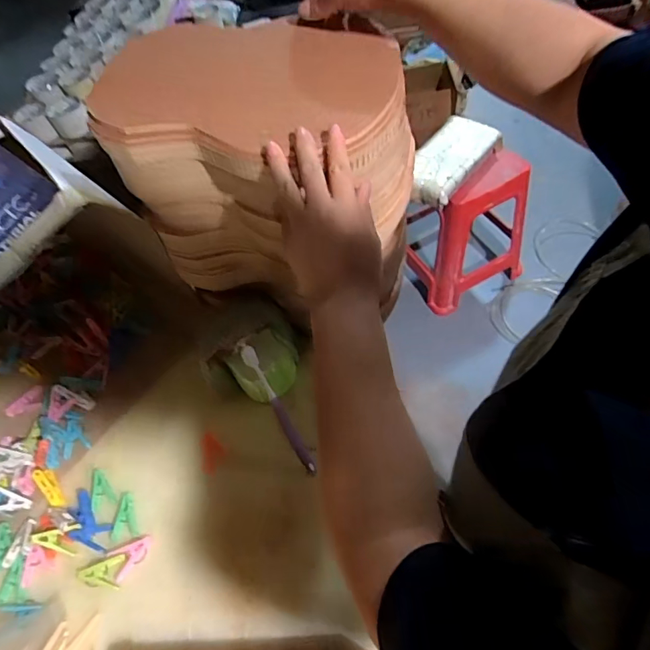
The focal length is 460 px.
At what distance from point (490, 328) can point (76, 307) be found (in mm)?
1302

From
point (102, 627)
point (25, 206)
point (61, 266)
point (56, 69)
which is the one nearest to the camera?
point (25, 206)

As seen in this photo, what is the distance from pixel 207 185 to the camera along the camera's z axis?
486 mm

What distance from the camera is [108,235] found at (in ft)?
2.750

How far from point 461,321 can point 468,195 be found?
495mm

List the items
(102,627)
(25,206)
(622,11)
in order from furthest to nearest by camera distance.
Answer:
(622,11) > (102,627) > (25,206)

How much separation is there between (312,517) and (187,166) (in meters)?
0.434

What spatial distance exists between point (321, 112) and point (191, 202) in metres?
0.183

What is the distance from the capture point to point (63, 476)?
0.615 meters

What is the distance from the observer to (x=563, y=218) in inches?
64.89

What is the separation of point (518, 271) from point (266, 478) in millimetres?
1378

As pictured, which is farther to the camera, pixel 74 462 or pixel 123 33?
pixel 123 33

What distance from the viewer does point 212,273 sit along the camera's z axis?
583 millimetres

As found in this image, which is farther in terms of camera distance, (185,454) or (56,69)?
(56,69)

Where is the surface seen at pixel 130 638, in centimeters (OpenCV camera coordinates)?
(-21.9, 35.2, 51.3)

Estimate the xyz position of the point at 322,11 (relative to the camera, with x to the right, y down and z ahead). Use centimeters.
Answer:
(-0.2, -33.3, 48.6)

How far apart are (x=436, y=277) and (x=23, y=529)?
127.8 centimetres

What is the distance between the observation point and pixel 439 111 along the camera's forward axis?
1714 millimetres

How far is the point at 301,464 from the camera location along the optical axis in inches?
23.40

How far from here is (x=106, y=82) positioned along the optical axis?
1.588 feet

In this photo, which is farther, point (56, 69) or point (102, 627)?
point (56, 69)

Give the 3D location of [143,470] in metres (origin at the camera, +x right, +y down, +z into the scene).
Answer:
(-0.237, 0.190, 0.597)

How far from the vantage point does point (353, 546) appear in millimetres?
276
